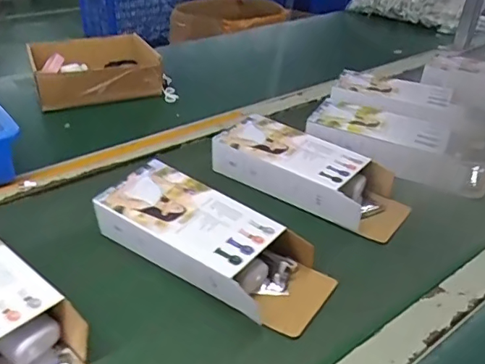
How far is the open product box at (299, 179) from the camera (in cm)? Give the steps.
Edges: (218, 134), (407, 217)
Real size ≈ 27.3 cm
Size in the image = sqrt((407 - 218)^2 + (217 - 134)^2) = 206 px
Focal length ≈ 500 px
Distance = focal length * real size / size in the image = 500 * 27.3 / 206 = 66.3 cm
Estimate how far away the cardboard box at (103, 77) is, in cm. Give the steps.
Edges: (33, 77), (161, 60)
Real size ≈ 23.6 cm
Size in the image = sqrt((161 - 33)^2 + (77 - 60)^2) = 129 px
Distance = focal length * real size / size in the image = 500 * 23.6 / 129 = 91.5 cm
